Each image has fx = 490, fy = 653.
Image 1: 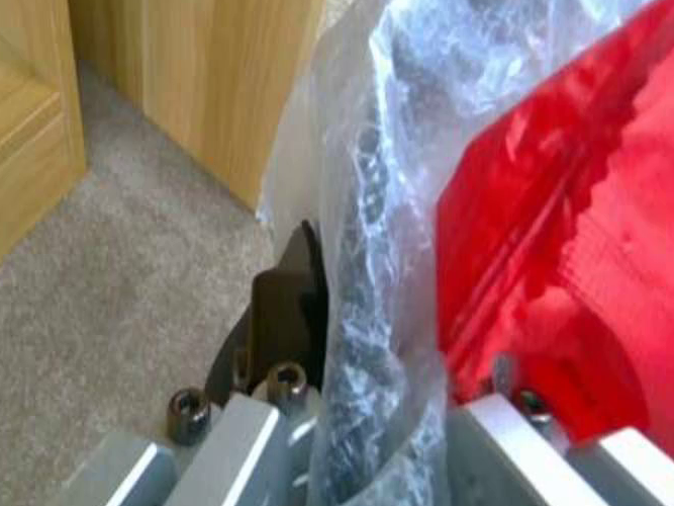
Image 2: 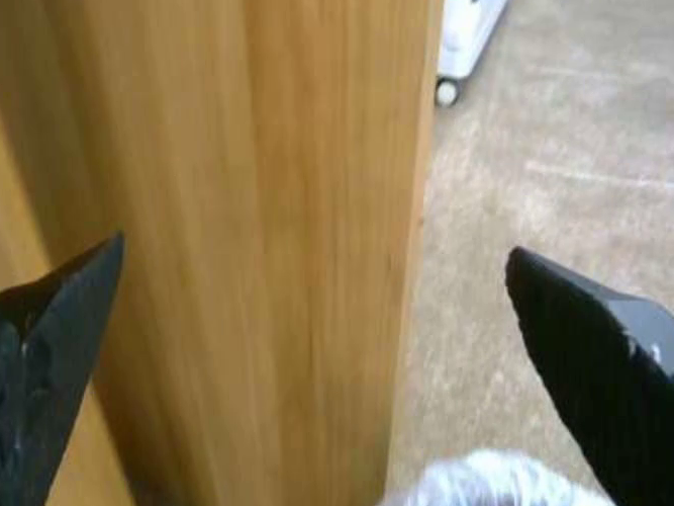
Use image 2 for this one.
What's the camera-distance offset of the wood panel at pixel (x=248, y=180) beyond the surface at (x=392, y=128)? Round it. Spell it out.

five centimetres

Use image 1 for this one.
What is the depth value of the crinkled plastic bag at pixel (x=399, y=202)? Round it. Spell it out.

eleven centimetres

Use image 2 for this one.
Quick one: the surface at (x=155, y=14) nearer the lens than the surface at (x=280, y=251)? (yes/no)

yes

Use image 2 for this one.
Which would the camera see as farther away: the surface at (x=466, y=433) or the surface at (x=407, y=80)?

the surface at (x=466, y=433)

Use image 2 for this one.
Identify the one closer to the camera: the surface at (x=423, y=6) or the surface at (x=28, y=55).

the surface at (x=423, y=6)

